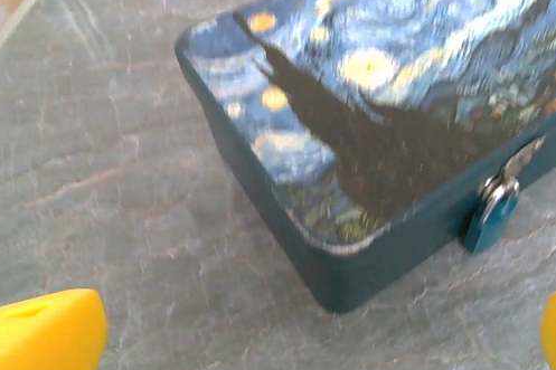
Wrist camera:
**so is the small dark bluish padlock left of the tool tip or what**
No.

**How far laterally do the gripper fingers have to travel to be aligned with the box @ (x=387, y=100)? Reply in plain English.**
Around 2.5 cm right.

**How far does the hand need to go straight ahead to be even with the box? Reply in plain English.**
Close to 9.1 cm.

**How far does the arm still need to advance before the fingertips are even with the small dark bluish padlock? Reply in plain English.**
About 8.6 cm, forward only.

